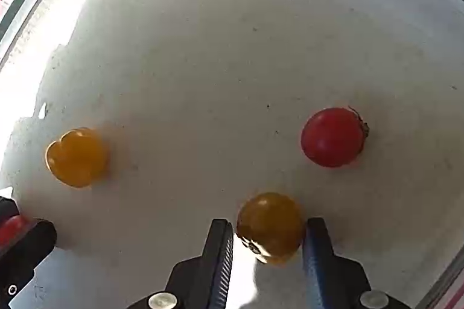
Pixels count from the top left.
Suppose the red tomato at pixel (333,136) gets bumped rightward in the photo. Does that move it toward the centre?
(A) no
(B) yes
A
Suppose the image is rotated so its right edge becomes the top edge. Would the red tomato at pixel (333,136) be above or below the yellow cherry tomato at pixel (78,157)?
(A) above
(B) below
A
